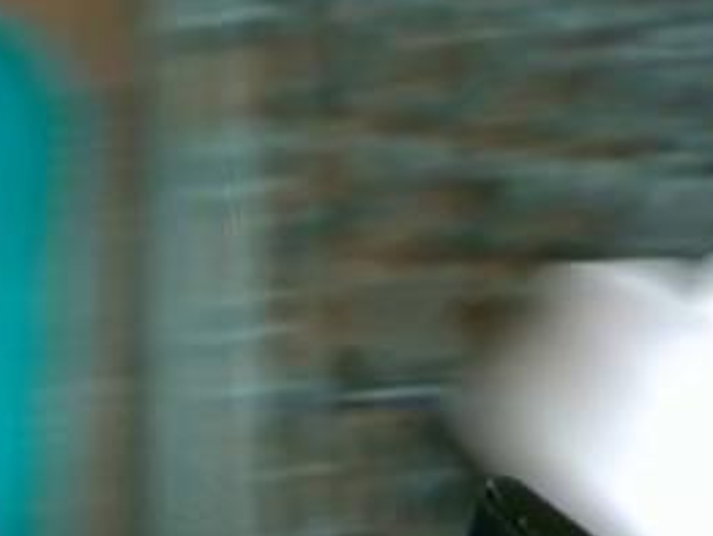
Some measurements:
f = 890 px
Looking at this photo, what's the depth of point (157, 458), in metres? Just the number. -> 0.289
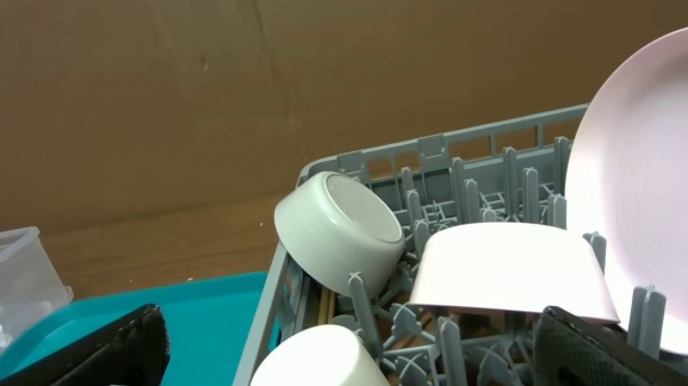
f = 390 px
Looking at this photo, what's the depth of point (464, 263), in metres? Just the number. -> 0.215
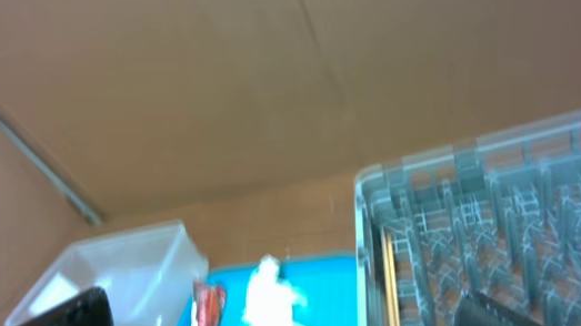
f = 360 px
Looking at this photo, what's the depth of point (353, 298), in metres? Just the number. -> 0.475
